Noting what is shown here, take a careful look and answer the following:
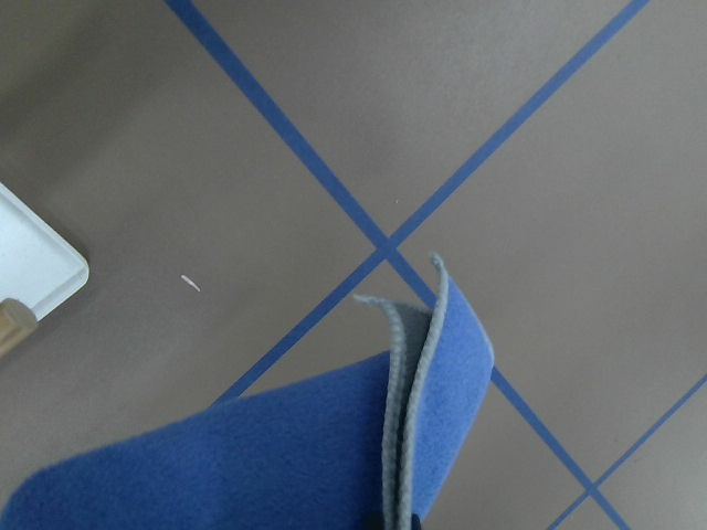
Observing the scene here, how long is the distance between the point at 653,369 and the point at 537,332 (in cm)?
16.0

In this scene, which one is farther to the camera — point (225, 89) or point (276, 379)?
point (276, 379)

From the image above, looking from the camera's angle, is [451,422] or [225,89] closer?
[451,422]

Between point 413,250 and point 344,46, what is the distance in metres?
0.156

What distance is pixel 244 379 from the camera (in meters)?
0.371

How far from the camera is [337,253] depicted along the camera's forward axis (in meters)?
0.375

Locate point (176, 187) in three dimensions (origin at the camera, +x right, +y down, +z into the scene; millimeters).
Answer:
(-109, -49, 314)

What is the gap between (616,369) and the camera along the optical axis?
1.730ft

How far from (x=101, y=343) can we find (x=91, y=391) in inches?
1.29

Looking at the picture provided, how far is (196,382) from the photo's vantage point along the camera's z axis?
355mm

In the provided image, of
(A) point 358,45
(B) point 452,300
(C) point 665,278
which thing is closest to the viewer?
(B) point 452,300

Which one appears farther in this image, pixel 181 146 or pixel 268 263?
pixel 268 263

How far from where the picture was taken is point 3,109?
0.266m

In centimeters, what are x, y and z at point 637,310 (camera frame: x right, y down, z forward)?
(28.0, 4.2, 50.6)

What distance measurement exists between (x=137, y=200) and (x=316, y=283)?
0.133 m

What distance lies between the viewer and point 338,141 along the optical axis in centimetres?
35.2

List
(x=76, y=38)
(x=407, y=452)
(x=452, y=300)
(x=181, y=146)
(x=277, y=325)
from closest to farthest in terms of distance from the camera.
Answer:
(x=407, y=452)
(x=452, y=300)
(x=76, y=38)
(x=181, y=146)
(x=277, y=325)

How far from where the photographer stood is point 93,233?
30.1 centimetres

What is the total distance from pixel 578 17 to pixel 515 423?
14.43 inches

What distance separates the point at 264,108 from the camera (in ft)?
1.064

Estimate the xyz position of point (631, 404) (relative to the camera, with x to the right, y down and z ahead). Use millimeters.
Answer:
(296, 146, 548)

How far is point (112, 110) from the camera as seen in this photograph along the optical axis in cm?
28.7

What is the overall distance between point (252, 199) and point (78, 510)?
22.5cm
